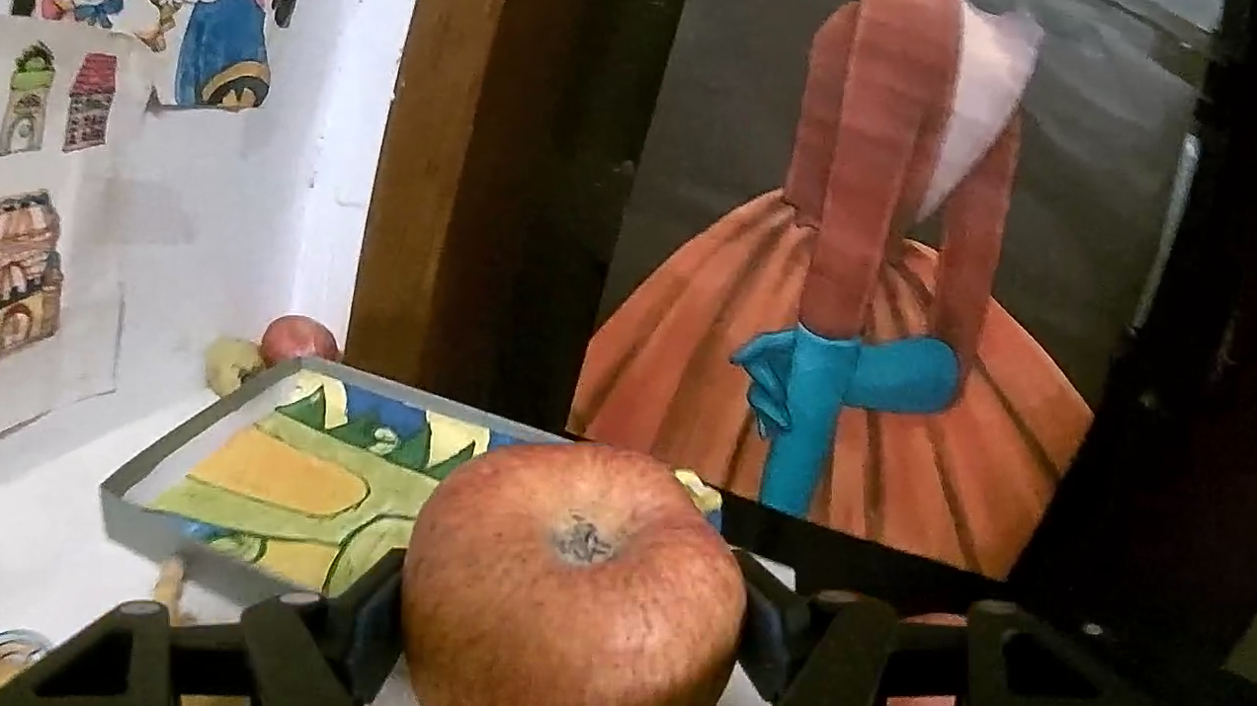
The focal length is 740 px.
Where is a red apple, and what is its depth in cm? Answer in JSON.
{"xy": [572, 603], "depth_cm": 10.4}
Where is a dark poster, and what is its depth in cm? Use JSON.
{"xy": [918, 153], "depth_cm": 67.2}
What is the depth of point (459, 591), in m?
0.108
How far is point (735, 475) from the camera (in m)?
0.834
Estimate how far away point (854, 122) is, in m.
0.681
